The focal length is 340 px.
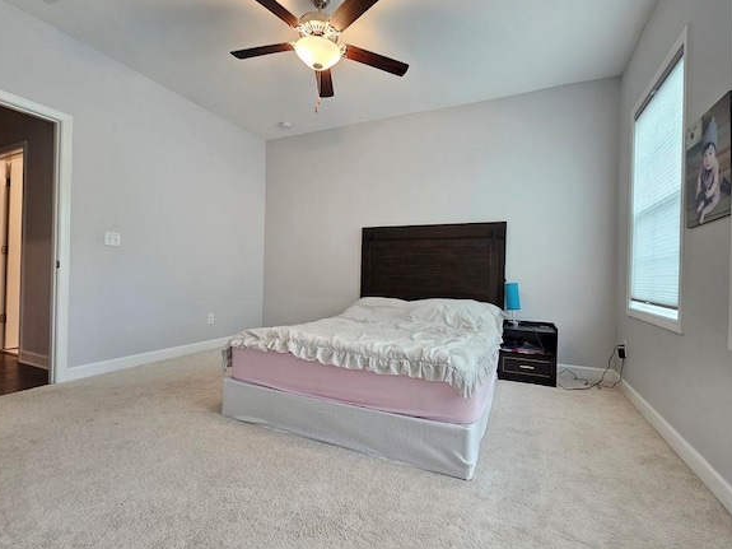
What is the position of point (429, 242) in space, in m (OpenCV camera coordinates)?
(0.70, -0.35, 3.73)

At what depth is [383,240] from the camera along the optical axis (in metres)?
3.97

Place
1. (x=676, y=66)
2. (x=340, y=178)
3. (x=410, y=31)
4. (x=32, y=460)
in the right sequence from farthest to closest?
(x=340, y=178) > (x=410, y=31) > (x=676, y=66) > (x=32, y=460)

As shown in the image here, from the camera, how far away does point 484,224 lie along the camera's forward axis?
3.50 m

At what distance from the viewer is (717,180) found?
152 cm

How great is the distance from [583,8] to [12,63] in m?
3.97

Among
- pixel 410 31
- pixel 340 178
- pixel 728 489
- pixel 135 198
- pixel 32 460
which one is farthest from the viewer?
pixel 340 178

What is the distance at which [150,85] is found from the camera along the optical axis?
10.9ft

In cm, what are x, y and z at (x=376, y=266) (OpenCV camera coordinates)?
(12, -9, 400)

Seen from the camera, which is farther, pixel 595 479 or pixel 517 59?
pixel 517 59

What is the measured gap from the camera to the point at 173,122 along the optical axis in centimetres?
357

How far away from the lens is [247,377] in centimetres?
212

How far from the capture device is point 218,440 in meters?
1.86

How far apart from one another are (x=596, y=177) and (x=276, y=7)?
116 inches

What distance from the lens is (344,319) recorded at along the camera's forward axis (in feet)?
10.3

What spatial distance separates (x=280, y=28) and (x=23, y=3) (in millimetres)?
1749

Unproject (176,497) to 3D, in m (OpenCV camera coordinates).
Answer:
(-0.76, 0.89, 1.38)

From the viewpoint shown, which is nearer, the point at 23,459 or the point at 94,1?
the point at 23,459

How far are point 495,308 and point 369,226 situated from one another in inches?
67.5

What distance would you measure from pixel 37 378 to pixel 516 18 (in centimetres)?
460

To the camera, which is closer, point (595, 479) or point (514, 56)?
point (595, 479)

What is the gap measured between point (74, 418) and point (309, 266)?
2.77 metres

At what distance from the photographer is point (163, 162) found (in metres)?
3.48
